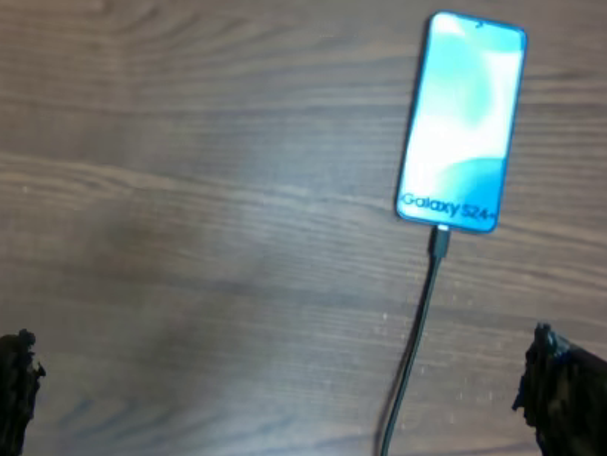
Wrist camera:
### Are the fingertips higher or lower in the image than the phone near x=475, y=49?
Lower.

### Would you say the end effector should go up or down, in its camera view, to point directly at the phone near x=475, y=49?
Up.

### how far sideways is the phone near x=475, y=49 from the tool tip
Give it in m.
Right: 0.158 m.

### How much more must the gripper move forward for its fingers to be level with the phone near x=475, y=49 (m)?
Around 0.298 m.

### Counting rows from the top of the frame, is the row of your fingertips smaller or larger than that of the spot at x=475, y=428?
Smaller.

